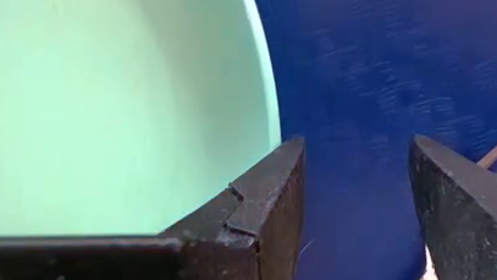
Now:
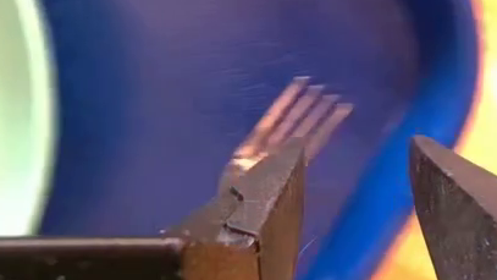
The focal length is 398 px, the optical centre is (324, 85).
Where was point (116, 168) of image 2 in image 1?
hidden
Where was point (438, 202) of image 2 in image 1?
on the gripper
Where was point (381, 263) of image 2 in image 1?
out of view
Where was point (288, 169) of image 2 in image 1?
on the gripper
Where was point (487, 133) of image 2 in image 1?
out of view
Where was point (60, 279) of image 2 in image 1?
on the gripper
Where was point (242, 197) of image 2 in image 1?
on the gripper
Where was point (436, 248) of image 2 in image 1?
on the gripper
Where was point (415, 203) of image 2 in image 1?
on the gripper
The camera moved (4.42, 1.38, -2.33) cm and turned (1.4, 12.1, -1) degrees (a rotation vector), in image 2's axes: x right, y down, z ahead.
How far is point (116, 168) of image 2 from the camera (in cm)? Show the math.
Same point in image 1: hidden, so can't triangulate
Depth ≈ 16.7 cm
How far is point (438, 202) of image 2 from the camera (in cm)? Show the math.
Same point in image 1: it moves with the camera, so can't triangulate
Depth ≈ 8.5 cm
